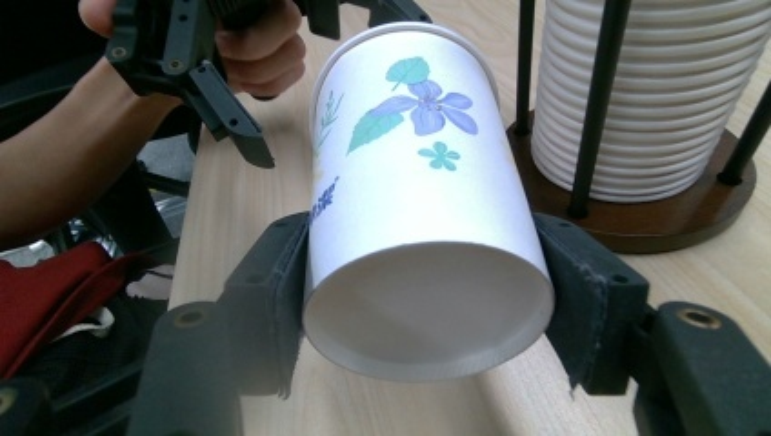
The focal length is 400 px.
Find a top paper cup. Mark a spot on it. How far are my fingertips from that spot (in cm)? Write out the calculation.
Where the fingertips would meet: at (416, 240), depth ≈ 11.2 cm
Top paper cup: at (430, 295), depth ≈ 6.8 cm
Forward = object depth - fingertip depth = 6.8 - 11.2 = -4.4 cm
Right of the fingertips ≈ -0.1 cm
Down from the fingertips ≈ 0.7 cm
Distance = √(forward² + right² + down²) = √((-4.4)² + (-0.1)² + 0.7²) = 4.5 cm
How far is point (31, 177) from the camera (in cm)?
25.7
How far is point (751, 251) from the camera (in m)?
0.154
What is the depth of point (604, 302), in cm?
6.3
